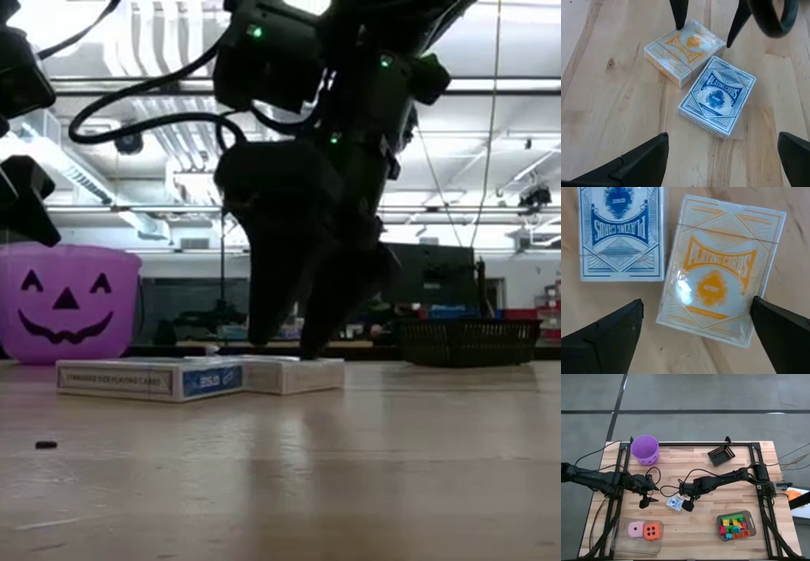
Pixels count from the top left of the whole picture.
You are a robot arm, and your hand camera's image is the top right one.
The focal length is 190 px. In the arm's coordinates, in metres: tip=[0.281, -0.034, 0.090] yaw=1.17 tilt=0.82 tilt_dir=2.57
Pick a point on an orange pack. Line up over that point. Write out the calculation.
Orange pack: at (685, 50)
Going straight down, the gripper lands at: (699, 167)
Gap right in the image ≈ -0.024 m
Gap up in the image ≈ 0.144 m
Image right, in the arm's axes = (cos(yaw), sin(yaw)) = (cos(1.17), sin(1.17)) = (0.390, 0.921)
Image up, in the arm's axes = (-sin(yaw), cos(yaw)) = (-0.921, 0.390)
Move = gap right × image right + gap up × image up = -0.024 × (0.390, 0.921) + 0.144 × (-0.921, 0.390) = (-0.142, 0.034) m
Target = tip + move = (0.281, -0.034) + (-0.142, 0.034) = (0.139, 0.000) m
Length of the move = √((-0.142)² + 0.034²) = 0.146 m
Already lined up (within 0.02 m)? 0.146 ≥ 0.02, so no
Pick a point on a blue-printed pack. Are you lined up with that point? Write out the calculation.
Blue-printed pack: at (717, 96)
Going straight down, the gripper lands at: (699, 167)
Gap right in the image ≈ 0.018 m
Gap up in the image ≈ 0.079 m
Image right, in the arm's axes = (cos(yaw), sin(yaw)) = (cos(1.17), sin(1.17)) = (0.390, 0.921)
Image up, in the arm's axes = (-sin(yaw), cos(yaw)) = (-0.921, 0.390)
Move = gap right × image right + gap up × image up = 0.018 × (0.390, 0.921) + 0.079 × (-0.921, 0.390) = (-0.066, 0.047) m
Target = tip + move = (0.281, -0.034) + (-0.066, 0.047) = (0.215, 0.013) m
Length of the move = √((-0.066)² + 0.047²) = 0.081 m
Lined up (within 0.02 m)? 0.081 ≥ 0.02, so no
